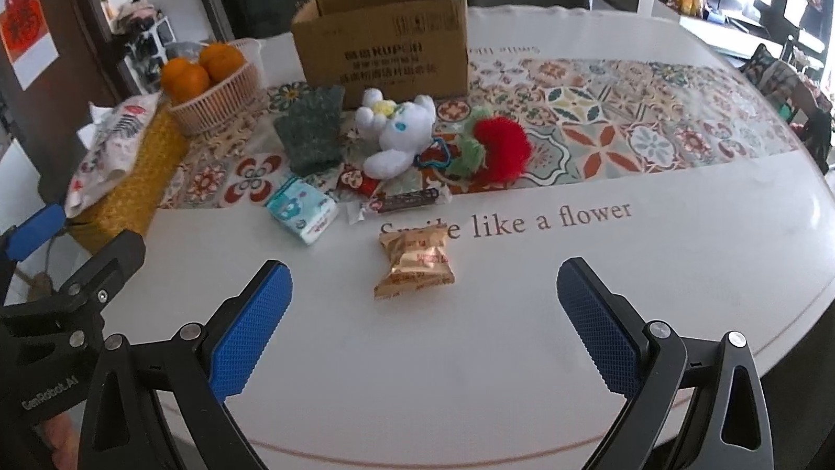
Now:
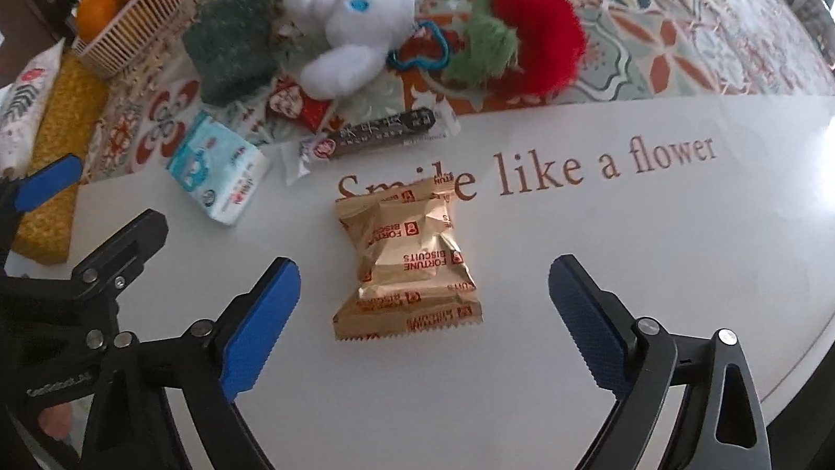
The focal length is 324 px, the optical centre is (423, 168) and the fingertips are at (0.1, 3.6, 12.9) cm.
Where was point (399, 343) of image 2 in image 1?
[411, 298]
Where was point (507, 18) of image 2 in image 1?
[480, 138]
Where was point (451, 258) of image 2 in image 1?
[441, 259]
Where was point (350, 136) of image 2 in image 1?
[390, 200]
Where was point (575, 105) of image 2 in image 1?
[524, 189]
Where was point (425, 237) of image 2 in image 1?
[428, 248]
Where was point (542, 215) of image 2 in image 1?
[498, 248]
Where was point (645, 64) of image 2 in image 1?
[581, 160]
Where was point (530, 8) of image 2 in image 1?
[495, 132]
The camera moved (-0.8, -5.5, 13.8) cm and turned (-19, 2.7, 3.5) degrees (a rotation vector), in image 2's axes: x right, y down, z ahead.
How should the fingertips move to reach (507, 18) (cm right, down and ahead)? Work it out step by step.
In image 1: (480, 138)
Lens distortion: too large to triangulate
Estimated depth: about 16.1 cm
Right of the camera: about 4.6 cm
Down from the camera: about -8.3 cm
From the fingertips = (right, down, depth) - fingertips = (4.6, -8.3, 16.1) - (0.1, 3.6, 12.9) = (4.5, -11.9, 3.2) cm
Would closing now pinch that exact spot? no
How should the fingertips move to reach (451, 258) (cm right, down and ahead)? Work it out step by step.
In image 1: (441, 259)
Lens distortion: small
Without the rotation = (441, 259) rotated by (19, -2.7, -3.5) degrees = (427, 148)
Parallax in y = 148 - 258 = -110 px
Pixels from centre = 148 - 168 = -20 px
Depth = (focal length * move down - pixels from centre * move ahead) / parallax = (324 * (-5.5) - (-20) * 13.8) / (-110) = (-1782 - (-276)) / (-110) = -1506 / (-110) = 13.7 cm
Right of the camera = (x - centre x) * depth / focal length = (451 - 423) * 13.7 / 324 = 1.2 cm
Down from the camera = (y - centre y) * depth / focal length = (258 - 168) * 13.7 / 324 = 3.8 cm
From the fingertips = (right, down, depth) - fingertips = (1.2, 3.8, 13.7) - (0.1, 3.6, 12.9) = (1.1, 0.2, 0.8) cm
Would closing now pinch that exact spot? maybe
